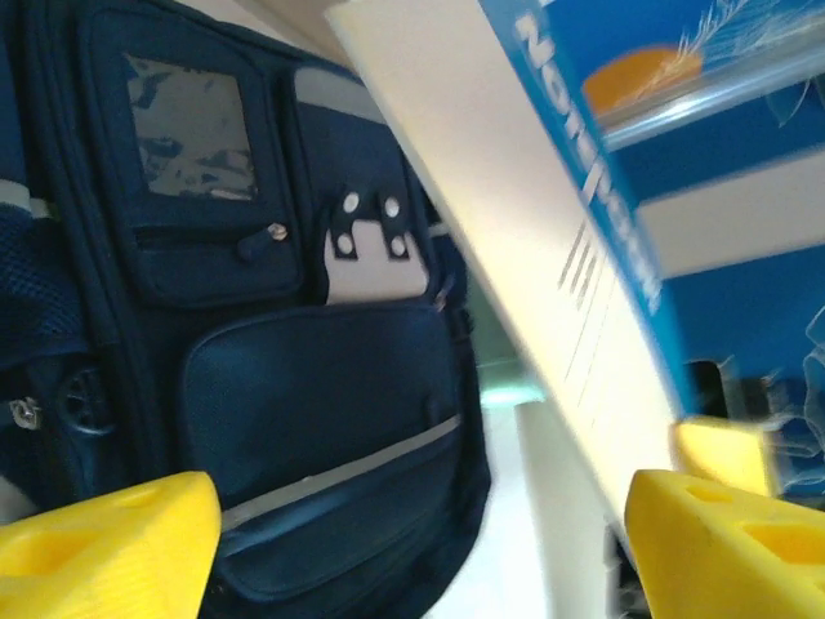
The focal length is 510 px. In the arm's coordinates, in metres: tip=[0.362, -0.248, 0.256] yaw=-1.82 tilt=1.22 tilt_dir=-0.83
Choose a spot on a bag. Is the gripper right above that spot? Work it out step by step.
Bag: at (273, 332)
Going straight down, the gripper lands at: (10, 529)
Gap right in the image: about 0.096 m
Gap up in the image: about 0.110 m
Image right, in the arm's axes = (cos(yaw), sin(yaw)) = (cos(-1.82), sin(-1.82)) = (-0.247, -0.969)
Image up, in the arm's axes = (-sin(yaw), cos(yaw)) = (0.969, -0.247)
Move = gap right * image right + gap up * image up = 0.096 * (-0.247, -0.969) + 0.110 * (0.969, -0.247) = (0.083, -0.120) m
Goal = tip + move = (0.362, -0.248) + (0.083, -0.120) = (0.445, -0.368) m
Length of the move = sqrt(0.083^2 + (-0.120)^2) = 0.146 m
Lined up (within 0.02 m)? 0.146 >= 0.02, so no
